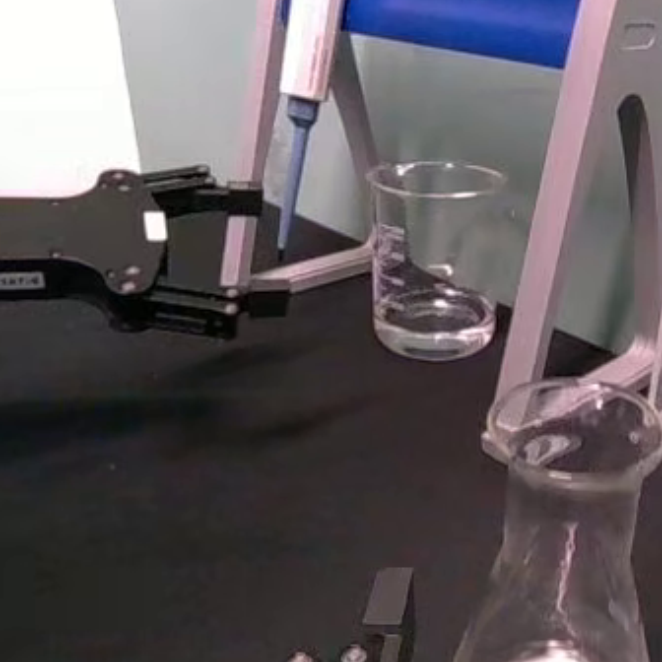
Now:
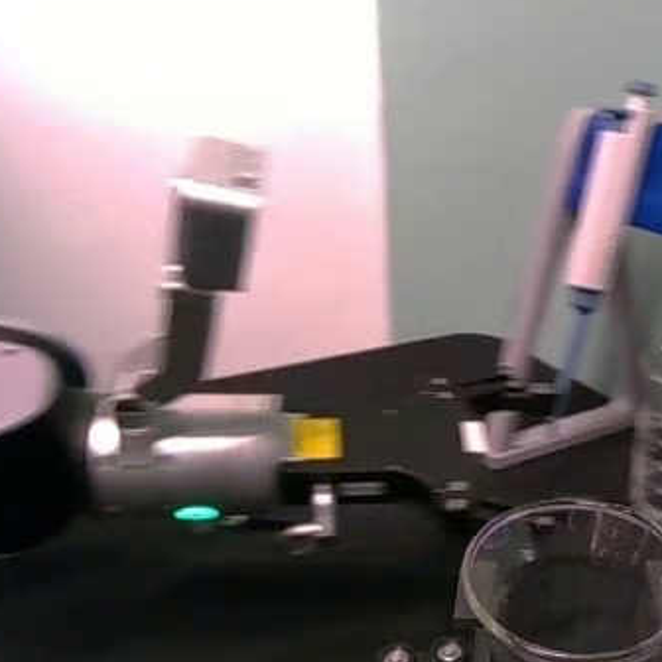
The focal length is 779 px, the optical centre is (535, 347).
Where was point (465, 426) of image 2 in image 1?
[148, 217]
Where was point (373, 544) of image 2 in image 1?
[86, 382]
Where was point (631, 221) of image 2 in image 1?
[340, 21]
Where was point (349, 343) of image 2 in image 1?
hidden
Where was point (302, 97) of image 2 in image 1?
out of view
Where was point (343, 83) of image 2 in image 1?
out of view
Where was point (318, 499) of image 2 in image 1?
out of view
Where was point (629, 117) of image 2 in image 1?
out of view
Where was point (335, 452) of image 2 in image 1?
out of view
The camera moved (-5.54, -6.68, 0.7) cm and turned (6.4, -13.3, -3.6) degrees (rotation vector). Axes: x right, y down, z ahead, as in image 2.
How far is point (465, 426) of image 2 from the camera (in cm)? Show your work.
In image 1: (148, 217)
Lens distortion: small
With the camera's turn undone = (148, 217) rotated by (-6.4, 13.3, 3.6) degrees = (362, 296)
Disparity in y = 296 - 426 = -130 px
Pixels from centre = 296 - 347 = -51 px
Depth = (focal length * move down - pixels from centre * move ahead) / disparity = (779 * (-6.68) - (-51) * 0.7) / (-130) = (-5203.72 - (-35.7)) / (-130) = -5168.02 / (-130) = 39.8 cm
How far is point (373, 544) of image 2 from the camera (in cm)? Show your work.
In image 1: (86, 382)
Lens distortion: small
With the camera's turn undone = (86, 382) rotated by (-6.4, 13.3, 3.6) degrees = (295, 442)
Disparity in y = 442 - 544 = -102 px
Pixels from centre = 442 - 347 = 95 px
Depth = (focal length * move down - pixels from centre * move ahead) / disparity = (779 * (-6.68) - 95 * 0.7) / (-102) = (-5203.72 - 66.5) / (-102) = -5270.22 / (-102) = 51.7 cm
